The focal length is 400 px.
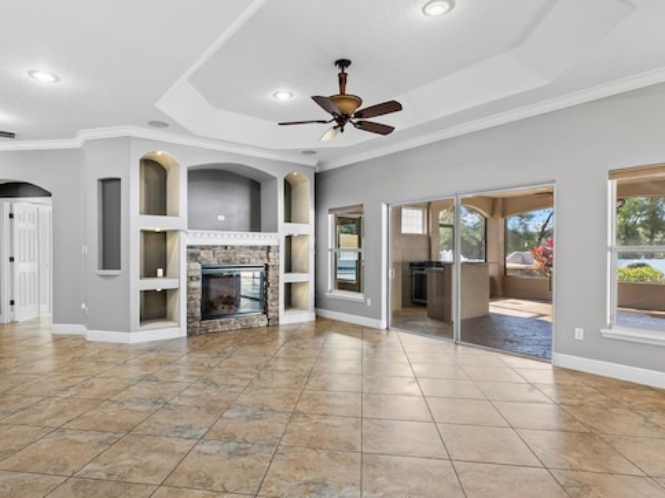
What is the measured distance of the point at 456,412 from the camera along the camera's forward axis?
10.5ft

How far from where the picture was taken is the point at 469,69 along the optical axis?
4322mm

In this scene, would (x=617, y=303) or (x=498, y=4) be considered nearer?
(x=498, y=4)

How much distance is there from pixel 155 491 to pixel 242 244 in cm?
467

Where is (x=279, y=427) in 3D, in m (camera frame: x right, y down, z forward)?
(-0.38, 1.26, 2.81)

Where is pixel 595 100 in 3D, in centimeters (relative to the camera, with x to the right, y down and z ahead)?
(260, -147, 426)

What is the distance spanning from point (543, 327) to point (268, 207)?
4.88 meters

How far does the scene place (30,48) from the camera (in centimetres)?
317

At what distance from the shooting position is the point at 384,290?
653 centimetres

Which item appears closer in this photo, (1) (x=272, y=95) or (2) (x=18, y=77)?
(2) (x=18, y=77)

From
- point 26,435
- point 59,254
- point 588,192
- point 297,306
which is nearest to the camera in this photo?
point 26,435

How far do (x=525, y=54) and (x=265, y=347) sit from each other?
4.26m

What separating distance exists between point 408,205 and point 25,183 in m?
6.50

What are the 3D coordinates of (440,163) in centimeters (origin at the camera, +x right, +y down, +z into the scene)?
(146, -117, 570)

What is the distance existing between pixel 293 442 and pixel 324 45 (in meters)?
3.23

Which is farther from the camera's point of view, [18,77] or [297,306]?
[297,306]

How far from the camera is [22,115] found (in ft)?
15.5

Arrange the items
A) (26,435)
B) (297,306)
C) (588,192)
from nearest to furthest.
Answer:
(26,435)
(588,192)
(297,306)

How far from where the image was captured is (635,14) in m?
3.03

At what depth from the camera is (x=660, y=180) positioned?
13.3 ft

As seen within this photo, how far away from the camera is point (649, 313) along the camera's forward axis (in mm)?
4121

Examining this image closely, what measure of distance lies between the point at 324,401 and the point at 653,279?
3.34 m

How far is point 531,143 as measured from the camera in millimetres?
4757
